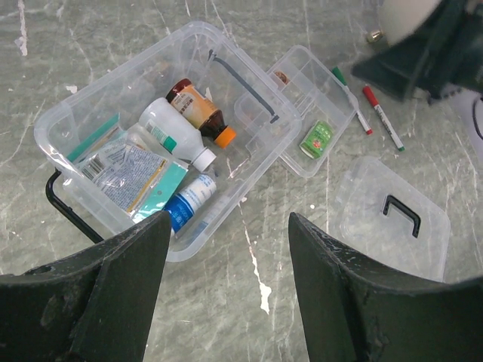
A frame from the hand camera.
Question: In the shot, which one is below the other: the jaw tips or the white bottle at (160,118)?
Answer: the jaw tips

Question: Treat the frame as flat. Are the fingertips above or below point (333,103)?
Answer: below

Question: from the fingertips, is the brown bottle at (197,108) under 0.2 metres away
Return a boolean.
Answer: false

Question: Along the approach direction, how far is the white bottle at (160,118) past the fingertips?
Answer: around 0.203 metres

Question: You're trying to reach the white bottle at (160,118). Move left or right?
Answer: left

